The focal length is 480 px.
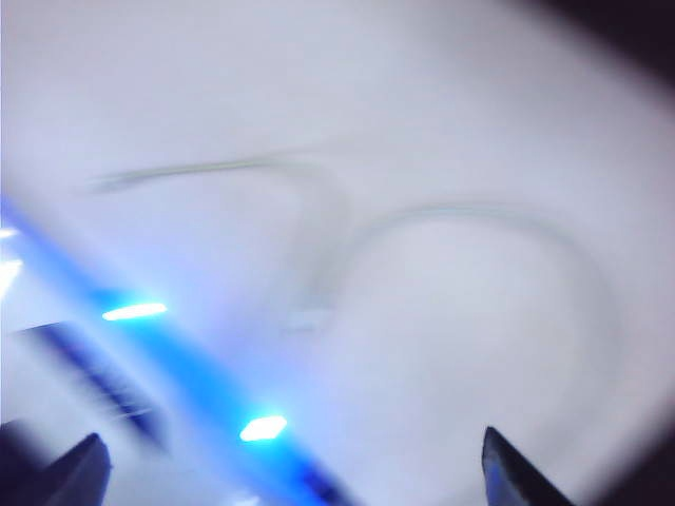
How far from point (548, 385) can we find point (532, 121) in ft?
0.52

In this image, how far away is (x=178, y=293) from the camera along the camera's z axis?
34.7 centimetres

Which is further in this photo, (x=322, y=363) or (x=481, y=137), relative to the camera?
(x=322, y=363)

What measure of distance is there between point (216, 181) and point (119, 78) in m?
0.10

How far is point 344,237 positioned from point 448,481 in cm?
16.9

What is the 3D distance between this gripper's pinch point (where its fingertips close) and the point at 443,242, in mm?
221

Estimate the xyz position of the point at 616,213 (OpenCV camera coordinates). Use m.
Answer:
(0.156, -0.022, 0.276)

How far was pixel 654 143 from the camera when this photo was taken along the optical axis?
0.27 m

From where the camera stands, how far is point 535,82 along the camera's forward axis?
0.931ft

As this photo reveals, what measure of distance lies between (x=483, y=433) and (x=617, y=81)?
22.3 centimetres

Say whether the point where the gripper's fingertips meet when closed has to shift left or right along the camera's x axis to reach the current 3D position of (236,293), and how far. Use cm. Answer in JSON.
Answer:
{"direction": "left", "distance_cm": 6.6}

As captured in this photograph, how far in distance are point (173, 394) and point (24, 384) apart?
136mm

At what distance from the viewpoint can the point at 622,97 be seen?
27.3cm

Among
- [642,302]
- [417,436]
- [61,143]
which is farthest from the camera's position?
[61,143]

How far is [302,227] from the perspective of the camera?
322 mm

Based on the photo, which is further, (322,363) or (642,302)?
(322,363)

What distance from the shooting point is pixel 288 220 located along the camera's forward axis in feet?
1.06

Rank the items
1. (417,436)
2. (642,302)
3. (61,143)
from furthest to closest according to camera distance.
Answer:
(61,143), (417,436), (642,302)

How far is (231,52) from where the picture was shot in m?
0.33

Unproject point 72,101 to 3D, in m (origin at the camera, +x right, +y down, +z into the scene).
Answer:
(-0.201, -0.111, 0.357)

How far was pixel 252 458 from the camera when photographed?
34.2 cm

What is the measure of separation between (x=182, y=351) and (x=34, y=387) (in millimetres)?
140

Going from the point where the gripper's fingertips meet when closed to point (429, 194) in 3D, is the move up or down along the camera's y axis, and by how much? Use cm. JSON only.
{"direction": "up", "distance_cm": 7.3}

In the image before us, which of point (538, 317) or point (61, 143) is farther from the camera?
point (61, 143)

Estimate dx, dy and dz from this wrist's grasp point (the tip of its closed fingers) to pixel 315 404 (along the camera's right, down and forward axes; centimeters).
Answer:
(-1.0, 6.7, 23.1)

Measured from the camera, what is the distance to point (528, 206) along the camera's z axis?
11.32 inches

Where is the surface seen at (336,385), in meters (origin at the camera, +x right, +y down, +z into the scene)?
(-0.005, 0.090, 0.323)
